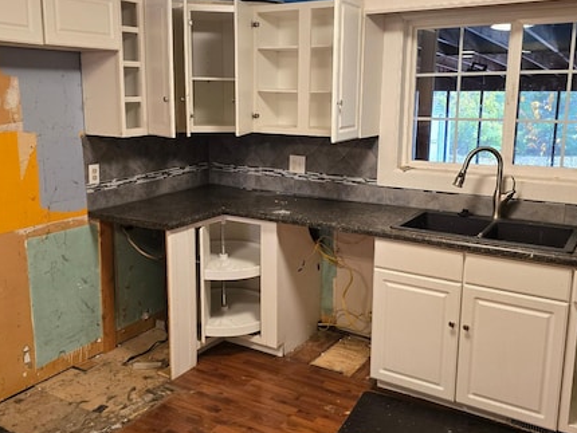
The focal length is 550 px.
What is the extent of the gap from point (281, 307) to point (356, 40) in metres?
1.51

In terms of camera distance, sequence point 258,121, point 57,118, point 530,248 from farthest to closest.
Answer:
point 258,121 > point 57,118 > point 530,248

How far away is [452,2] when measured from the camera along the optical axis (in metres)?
2.65

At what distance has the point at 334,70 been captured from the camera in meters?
2.69

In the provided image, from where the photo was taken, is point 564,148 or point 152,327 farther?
point 152,327

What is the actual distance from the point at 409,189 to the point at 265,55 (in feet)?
3.82

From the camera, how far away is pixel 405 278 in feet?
8.59

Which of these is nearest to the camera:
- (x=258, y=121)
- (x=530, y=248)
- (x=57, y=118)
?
(x=530, y=248)

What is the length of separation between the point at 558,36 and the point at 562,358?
154 cm

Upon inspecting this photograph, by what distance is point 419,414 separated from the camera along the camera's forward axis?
265 centimetres

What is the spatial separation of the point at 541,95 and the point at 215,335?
2144 millimetres

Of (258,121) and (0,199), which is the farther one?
(258,121)

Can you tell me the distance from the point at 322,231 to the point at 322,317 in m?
0.57

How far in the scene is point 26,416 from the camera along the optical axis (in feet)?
8.55

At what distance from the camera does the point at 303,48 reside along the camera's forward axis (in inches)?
120

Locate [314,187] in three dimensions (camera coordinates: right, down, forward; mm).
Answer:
(163, -187, 3441)

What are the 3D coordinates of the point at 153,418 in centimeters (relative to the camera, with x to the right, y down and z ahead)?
(-63, 94, 260)

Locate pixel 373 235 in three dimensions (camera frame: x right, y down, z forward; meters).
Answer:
(0.41, 0.09, 2.65)

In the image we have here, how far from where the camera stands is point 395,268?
2.64 m

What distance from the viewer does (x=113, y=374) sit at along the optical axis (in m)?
2.99

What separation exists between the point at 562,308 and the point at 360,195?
1.31 m

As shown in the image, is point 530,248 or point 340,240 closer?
point 530,248

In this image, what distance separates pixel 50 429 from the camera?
2.51 meters
